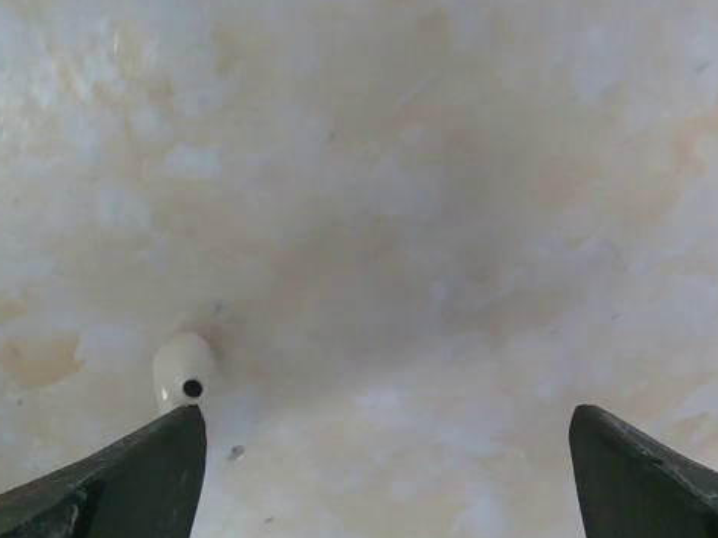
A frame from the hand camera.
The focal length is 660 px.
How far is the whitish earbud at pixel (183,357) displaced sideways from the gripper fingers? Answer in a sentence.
The lateral move that lines the hand up with the whitish earbud at pixel (183,357) is 5.6 centimeters to the left.
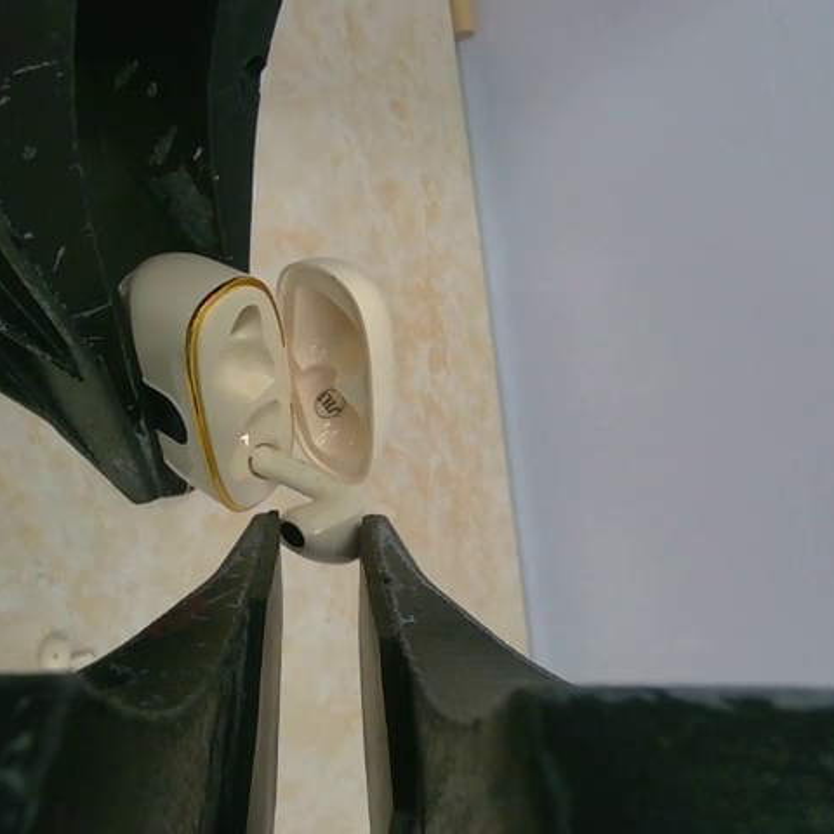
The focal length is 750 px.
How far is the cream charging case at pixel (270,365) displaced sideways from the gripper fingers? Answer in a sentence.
The lateral move that lines the hand up with the cream charging case at pixel (270,365) is 1.0 centimeters to the left.
